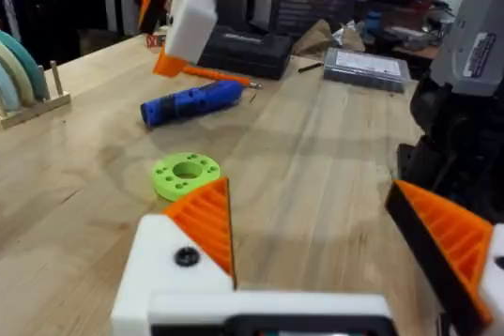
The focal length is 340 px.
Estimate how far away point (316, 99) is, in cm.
71.2
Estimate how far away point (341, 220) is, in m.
0.418
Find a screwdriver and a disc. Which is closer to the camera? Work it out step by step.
Screwdriver: pixel (191, 101), depth ~ 58.0 cm
Disc: pixel (184, 175), depth ~ 45.6 cm
Depths: 45.6 < 58.0
Closer: disc
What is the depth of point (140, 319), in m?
0.124
